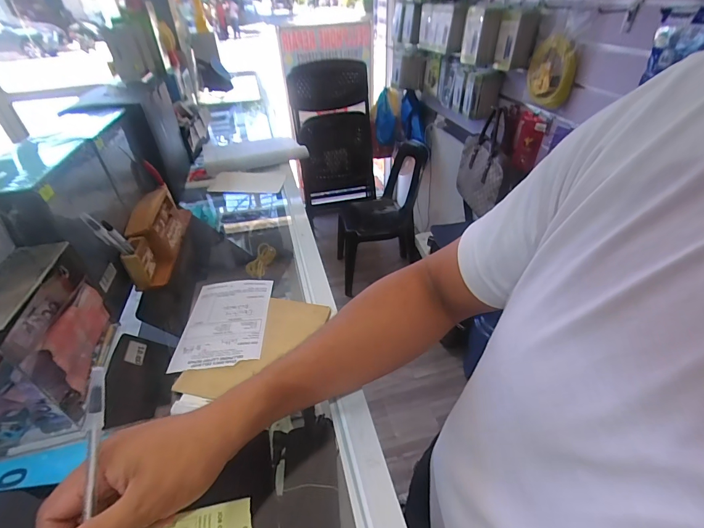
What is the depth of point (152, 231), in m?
0.550
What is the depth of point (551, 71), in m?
1.073
